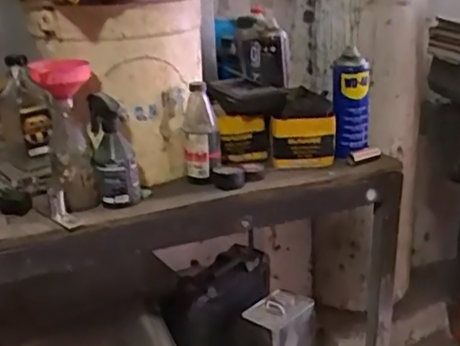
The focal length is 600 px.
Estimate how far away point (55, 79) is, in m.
0.84
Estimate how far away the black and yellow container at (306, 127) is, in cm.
106.3
